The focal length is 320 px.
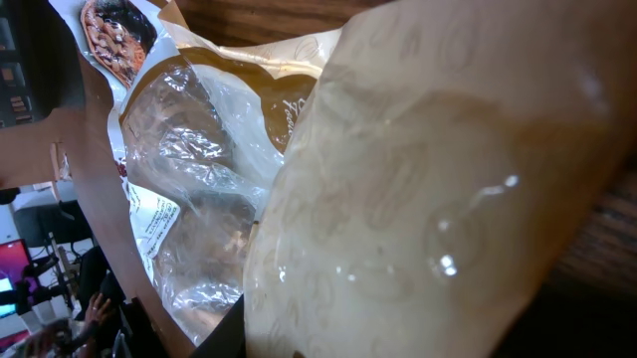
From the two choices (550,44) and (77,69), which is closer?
(550,44)

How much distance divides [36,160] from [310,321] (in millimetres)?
716

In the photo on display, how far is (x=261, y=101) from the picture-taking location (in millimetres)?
92

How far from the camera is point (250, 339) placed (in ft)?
0.20

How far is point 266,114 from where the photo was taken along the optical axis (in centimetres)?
9.2

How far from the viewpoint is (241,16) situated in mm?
114

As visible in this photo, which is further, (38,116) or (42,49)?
(38,116)

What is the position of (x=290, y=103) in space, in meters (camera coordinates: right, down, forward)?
(-0.007, -0.020, 0.089)

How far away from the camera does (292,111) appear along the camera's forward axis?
8.9cm

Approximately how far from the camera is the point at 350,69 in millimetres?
68

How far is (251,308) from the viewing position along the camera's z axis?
70 millimetres

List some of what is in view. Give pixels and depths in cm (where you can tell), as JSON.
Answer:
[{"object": "bag", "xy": [427, 179], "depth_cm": 5.4}, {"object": "white printed label", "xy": [158, 215]}]

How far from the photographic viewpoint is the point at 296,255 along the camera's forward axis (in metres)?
0.06

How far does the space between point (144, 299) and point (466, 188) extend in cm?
41.4

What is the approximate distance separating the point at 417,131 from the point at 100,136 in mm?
386

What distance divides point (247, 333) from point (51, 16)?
38.2 centimetres

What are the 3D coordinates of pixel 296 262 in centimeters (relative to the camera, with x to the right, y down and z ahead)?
(-0.4, 1.6, 6.2)

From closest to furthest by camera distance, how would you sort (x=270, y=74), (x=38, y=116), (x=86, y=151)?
(x=270, y=74) → (x=38, y=116) → (x=86, y=151)
